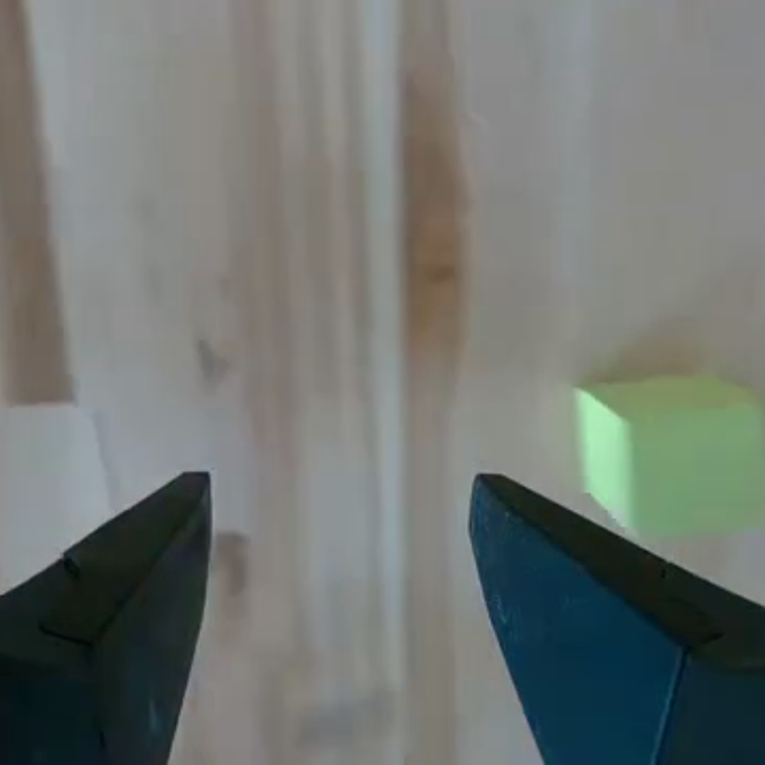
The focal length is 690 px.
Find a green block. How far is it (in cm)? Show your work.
Position in the image: (676, 451)
Edges: (666, 378), (683, 534)
Apparent span = √((683 - 666)² + (534 - 378)²) = 157 px
Physical span ≈ 3.8 cm
Depth = focal length × physical span / apparent span = 690 × 3.8 / 157 = 16.7 cm
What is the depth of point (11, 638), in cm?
5.8
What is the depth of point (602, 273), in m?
0.170
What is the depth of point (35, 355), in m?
0.182
